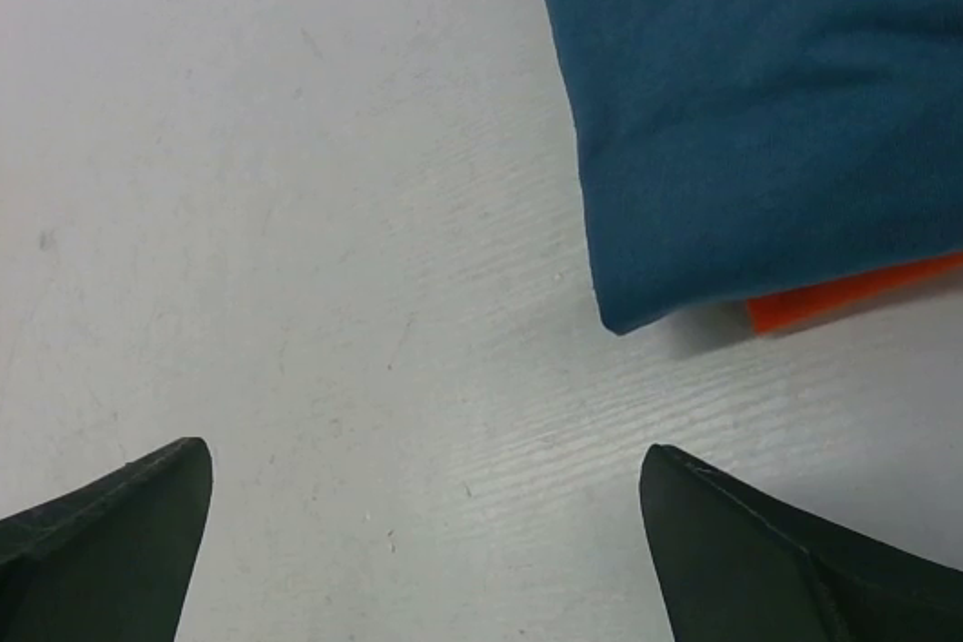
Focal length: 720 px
What's the distance from the claw tips to the teal shirt seen at 787,100?
[1] 11 centimeters
[2] 16 centimeters
[3] 8 centimeters
1

